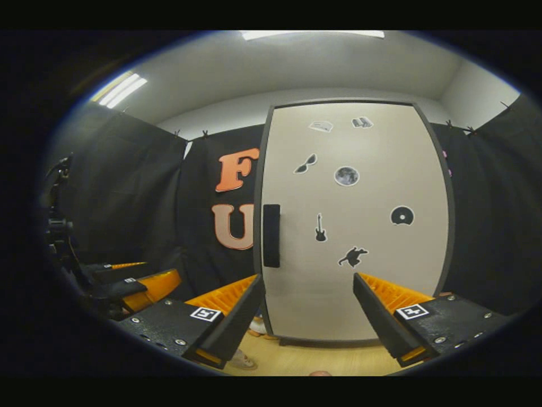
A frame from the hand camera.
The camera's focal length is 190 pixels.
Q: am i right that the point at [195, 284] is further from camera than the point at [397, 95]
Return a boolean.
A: false
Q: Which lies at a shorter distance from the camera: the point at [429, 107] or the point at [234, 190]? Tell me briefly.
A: The point at [234, 190], by the look of it.
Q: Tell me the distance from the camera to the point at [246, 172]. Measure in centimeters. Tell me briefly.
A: Roughly 115 cm from the viewpoint.
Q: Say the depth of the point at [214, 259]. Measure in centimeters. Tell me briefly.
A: Somewhere near 111 cm.
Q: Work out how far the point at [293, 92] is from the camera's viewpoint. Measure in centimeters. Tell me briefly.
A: I'd estimate 179 cm.
